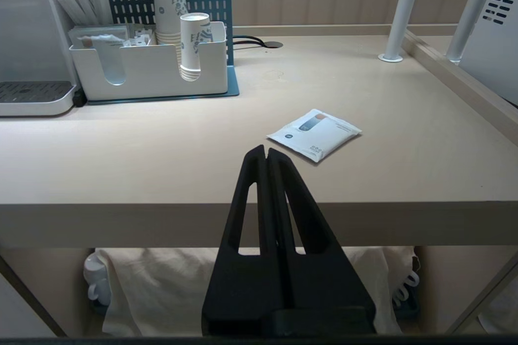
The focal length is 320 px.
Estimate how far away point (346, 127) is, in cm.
52.1
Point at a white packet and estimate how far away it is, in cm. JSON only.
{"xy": [318, 132], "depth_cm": 51.3}
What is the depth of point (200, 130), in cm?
53.8
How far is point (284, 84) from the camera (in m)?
0.671
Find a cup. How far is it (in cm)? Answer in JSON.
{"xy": [195, 20], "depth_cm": 55.8}
